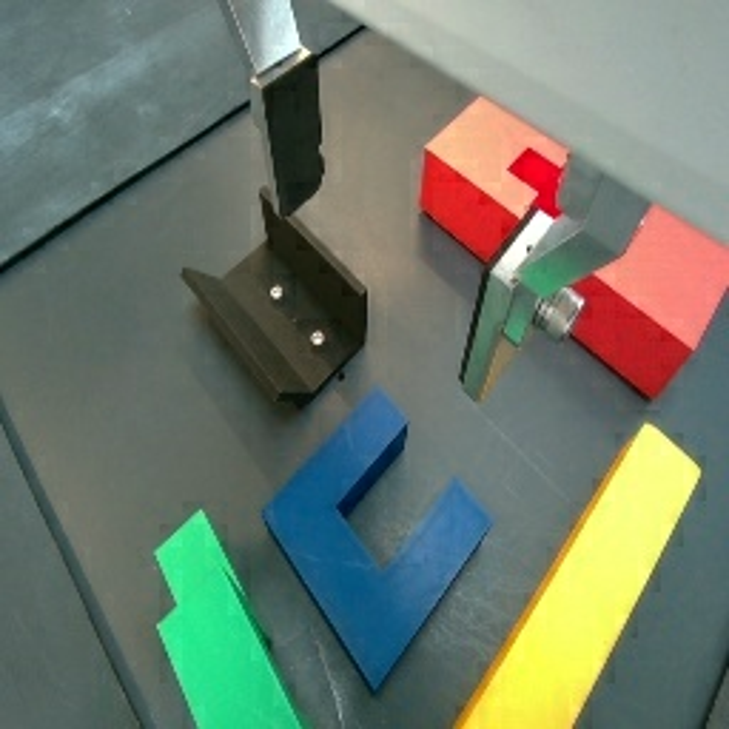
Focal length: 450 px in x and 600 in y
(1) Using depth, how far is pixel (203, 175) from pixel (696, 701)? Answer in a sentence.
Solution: A string stretched from pixel (203, 175) to pixel (696, 701) would measure 0.491 m.
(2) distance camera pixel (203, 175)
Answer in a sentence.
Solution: The z-distance from the camera to pixel (203, 175) is 0.447 m.
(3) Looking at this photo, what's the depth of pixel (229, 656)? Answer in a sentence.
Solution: The camera is separated from pixel (229, 656) by 0.172 m.
